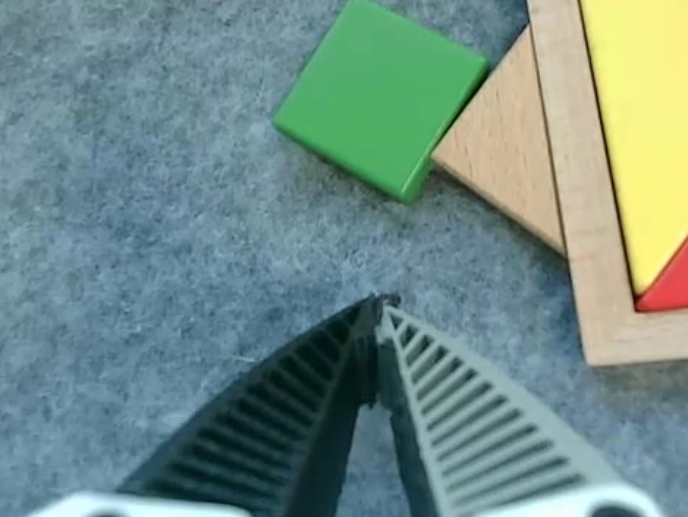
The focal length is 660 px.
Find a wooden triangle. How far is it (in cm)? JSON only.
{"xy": [505, 146], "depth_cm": 13.8}
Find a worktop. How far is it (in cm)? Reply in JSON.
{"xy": [103, 159], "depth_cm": 17.4}
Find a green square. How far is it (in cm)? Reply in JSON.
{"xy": [382, 91], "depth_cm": 14.5}
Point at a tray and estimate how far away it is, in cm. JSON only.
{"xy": [569, 85], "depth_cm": 13.6}
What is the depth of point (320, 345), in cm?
11.7
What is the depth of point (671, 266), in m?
0.123
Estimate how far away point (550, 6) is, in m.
0.140
